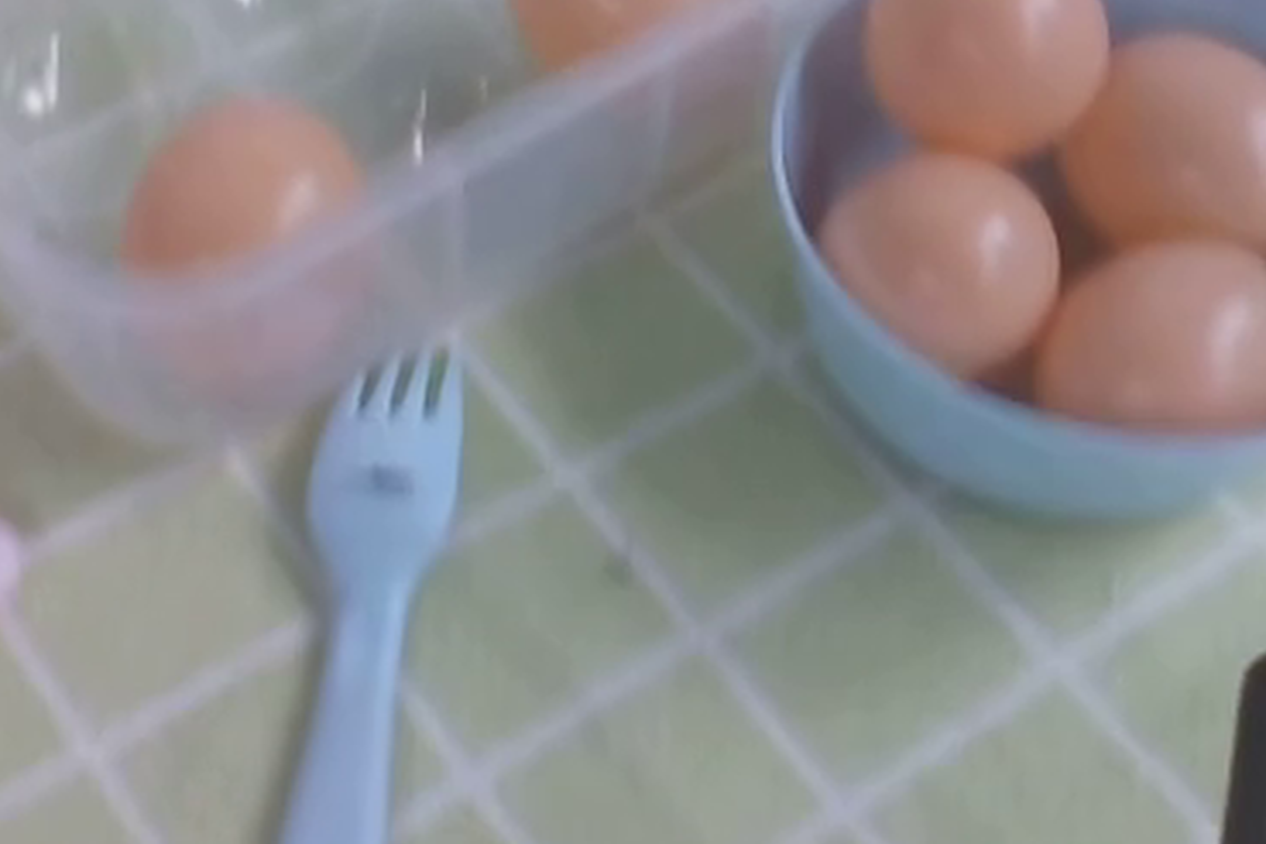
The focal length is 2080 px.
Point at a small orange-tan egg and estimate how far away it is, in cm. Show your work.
Pixel: (938, 241)
Endpoints: (873, 175), (1033, 335)
Apparent size = √((1033 - 873)² + (335 - 175)²) = 226 px
True size ≈ 3.9 cm
Depth = focal length · true size / apparent size = 2080 · 3.9 / 226 = 35.9 cm
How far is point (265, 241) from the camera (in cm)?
34.5
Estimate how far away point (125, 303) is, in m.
0.314
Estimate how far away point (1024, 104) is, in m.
0.356
